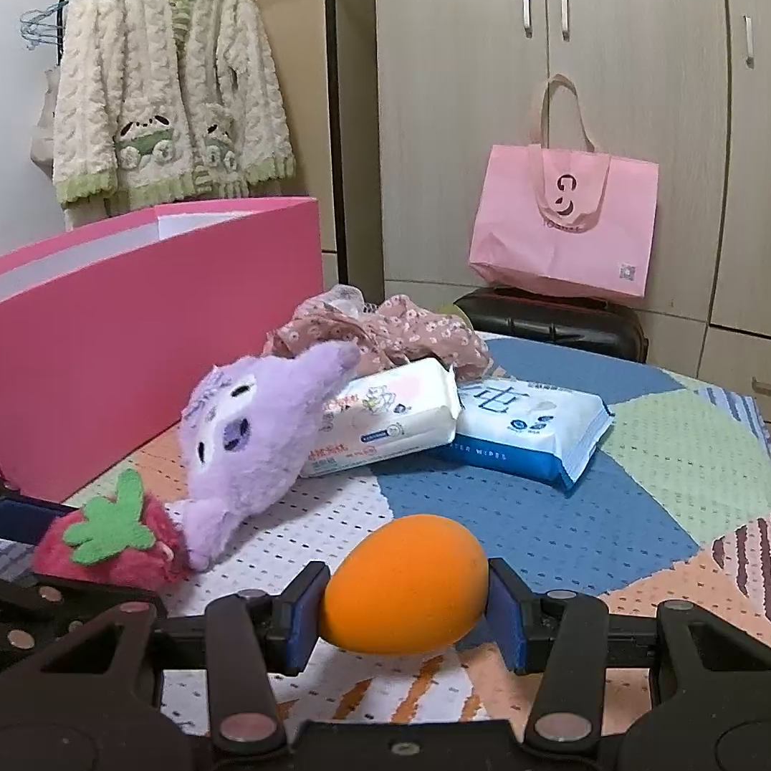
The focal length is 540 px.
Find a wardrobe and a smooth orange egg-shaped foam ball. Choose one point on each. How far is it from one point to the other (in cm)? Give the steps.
Wardrobe: at (736, 74), depth: about 63.7 cm
Smooth orange egg-shaped foam ball: at (410, 591), depth: about 12.6 cm
Gap in the image plane: about 94.0 cm
Depth gap = 63.7 - 12.6 = 51.1 cm
Total distance = sqrt(gap in the image plane^2 + depth gap^2) = sqrt(94.0^2 + 51.1^2) = 107.0 cm
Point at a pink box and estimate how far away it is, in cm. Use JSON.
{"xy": [48, 358], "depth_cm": 21.0}
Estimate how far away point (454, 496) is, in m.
0.240
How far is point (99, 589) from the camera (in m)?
0.141
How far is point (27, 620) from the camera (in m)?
0.110
